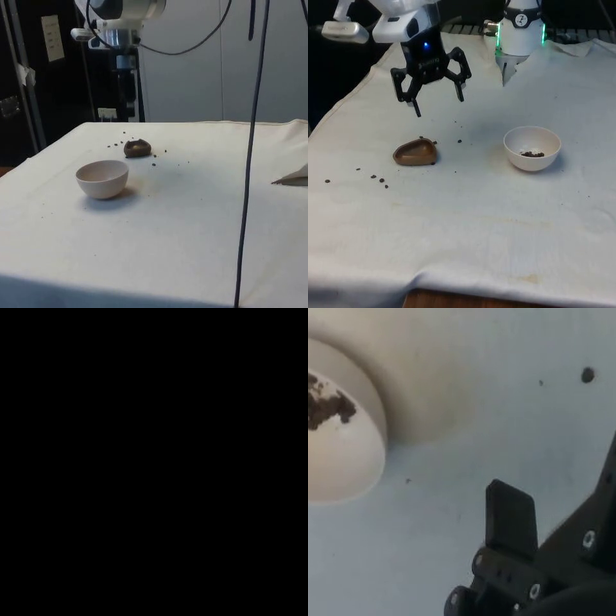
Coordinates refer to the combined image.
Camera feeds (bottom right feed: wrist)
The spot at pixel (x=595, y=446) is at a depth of 16.6 in.
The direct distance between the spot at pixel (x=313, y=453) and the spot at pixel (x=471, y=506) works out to 4.9 in.
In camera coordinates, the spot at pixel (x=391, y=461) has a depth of 18.4 in.
